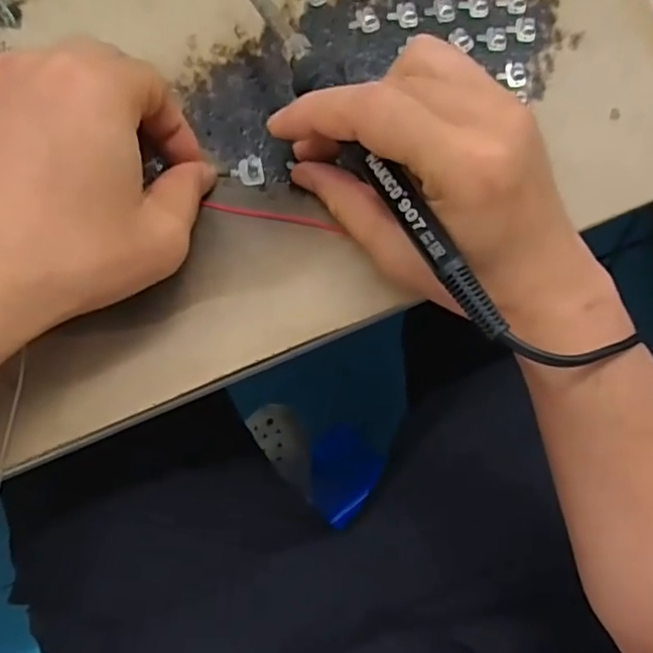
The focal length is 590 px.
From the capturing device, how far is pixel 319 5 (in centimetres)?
32.4

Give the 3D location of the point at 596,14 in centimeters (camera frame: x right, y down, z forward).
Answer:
(14.5, -16.4, 33.2)

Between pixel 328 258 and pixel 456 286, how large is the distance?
3.33 inches

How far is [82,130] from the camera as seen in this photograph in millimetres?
208

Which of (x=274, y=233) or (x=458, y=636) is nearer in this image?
(x=274, y=233)

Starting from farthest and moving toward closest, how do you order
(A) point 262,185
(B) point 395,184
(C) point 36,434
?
1. (A) point 262,185
2. (C) point 36,434
3. (B) point 395,184

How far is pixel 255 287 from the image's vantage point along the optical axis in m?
0.287

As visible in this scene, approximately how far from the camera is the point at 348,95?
9.21 inches

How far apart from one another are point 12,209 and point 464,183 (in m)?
0.154

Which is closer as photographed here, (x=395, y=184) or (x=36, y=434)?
(x=395, y=184)

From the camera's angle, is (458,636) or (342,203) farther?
(458,636)

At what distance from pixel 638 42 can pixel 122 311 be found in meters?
0.305

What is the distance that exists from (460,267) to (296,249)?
94 millimetres

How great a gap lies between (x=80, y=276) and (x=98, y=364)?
0.238 feet

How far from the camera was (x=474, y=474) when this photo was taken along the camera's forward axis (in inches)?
16.52

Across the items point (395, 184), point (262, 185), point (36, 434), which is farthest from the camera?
point (262, 185)

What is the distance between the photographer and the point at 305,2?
32.3cm

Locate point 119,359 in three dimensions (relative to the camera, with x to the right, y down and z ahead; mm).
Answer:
(-95, 17, 277)

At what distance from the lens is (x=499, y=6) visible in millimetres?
333

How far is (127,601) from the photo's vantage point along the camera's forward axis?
371mm

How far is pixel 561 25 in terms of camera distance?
33.2cm

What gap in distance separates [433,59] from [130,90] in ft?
0.403

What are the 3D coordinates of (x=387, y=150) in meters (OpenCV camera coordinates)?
(0.024, -0.064, 0.231)
